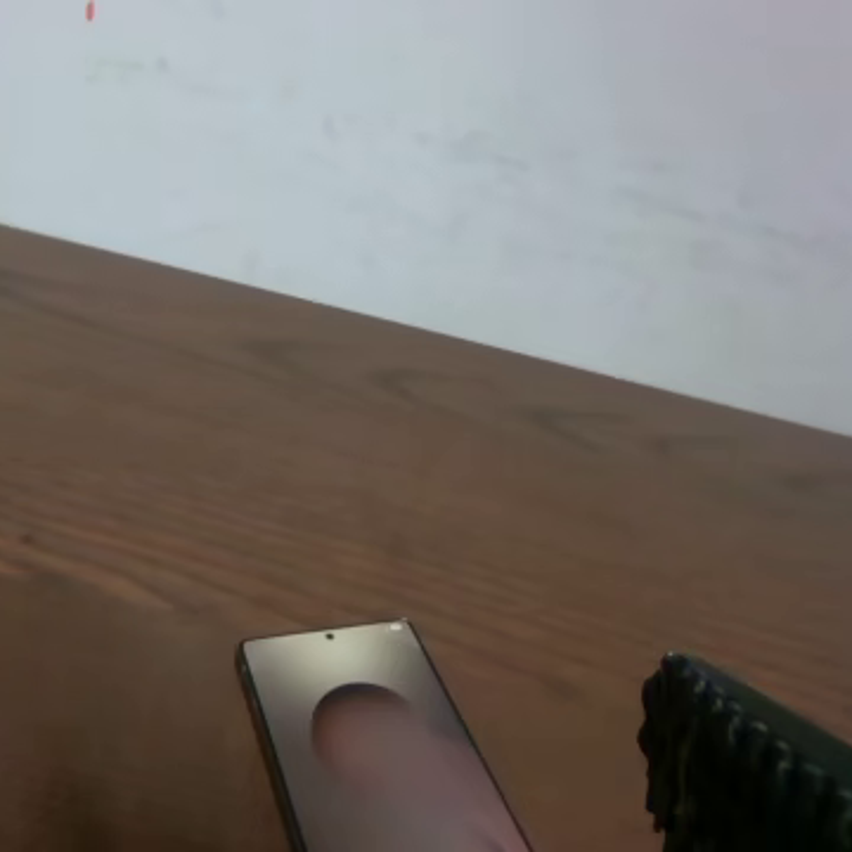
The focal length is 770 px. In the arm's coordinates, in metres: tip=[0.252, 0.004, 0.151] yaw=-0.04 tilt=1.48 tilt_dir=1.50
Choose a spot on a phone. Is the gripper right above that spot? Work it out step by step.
Phone: pixel (301, 687)
Going straight down, the gripper lands: below the image
Offset right in the image: about 0.032 m
Offset up in the image: about 0.130 m
Image right, in the arm's axes = (cos(yaw), sin(yaw)) = (cos(-0.04), sin(-0.04)) = (0.999, -0.040)
Image up, in the arm's axes = (-sin(yaw), cos(yaw)) = (0.040, 0.999)
Move = offset right * image right + offset up * image up = 0.032 * (0.999, -0.040) + 0.130 * (0.040, 0.999) = (0.037, 0.129) m
Target = tip + move = (0.252, 0.004) + (0.037, 0.129) = (0.289, 0.133) m
Distance to move = sqrt(0.037^2 + 0.129^2) = 0.134 m
Lined up (within 0.02 m)? 0.134 >= 0.02, so no
